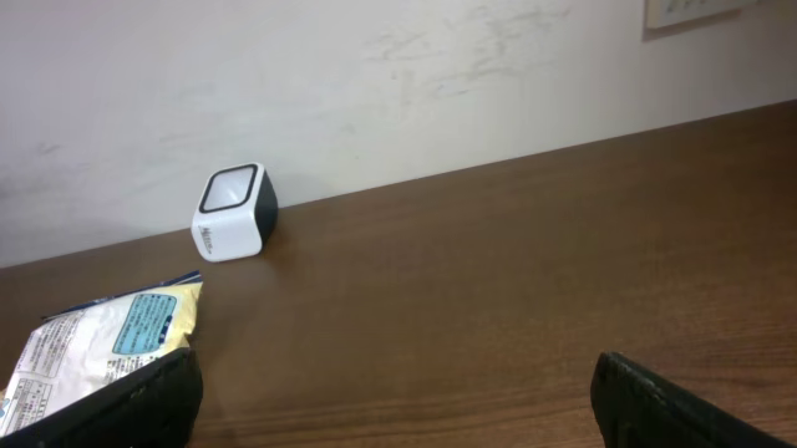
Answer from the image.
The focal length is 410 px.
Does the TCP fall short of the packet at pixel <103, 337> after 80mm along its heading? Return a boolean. True
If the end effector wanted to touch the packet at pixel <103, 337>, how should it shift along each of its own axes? Left by 24.5cm, down by 15.6cm, forward by 19.1cm
